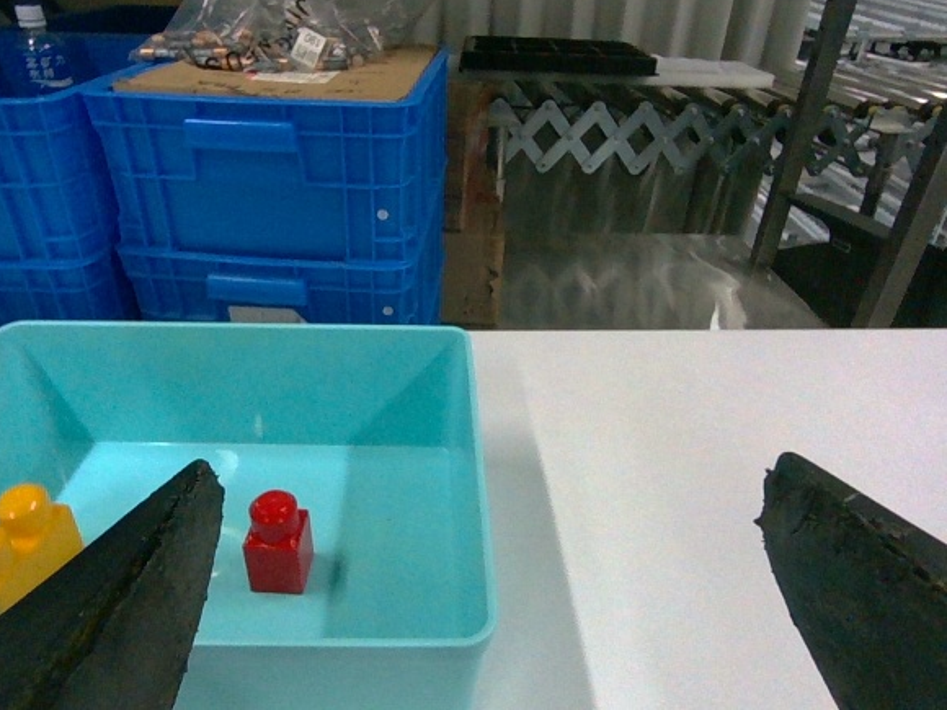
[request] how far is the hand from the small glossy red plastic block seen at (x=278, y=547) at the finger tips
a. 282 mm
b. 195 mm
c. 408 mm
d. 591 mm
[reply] a.
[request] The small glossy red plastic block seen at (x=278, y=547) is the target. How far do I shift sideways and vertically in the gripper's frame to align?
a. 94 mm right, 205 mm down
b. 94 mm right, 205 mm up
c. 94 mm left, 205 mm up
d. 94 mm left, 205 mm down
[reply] d.
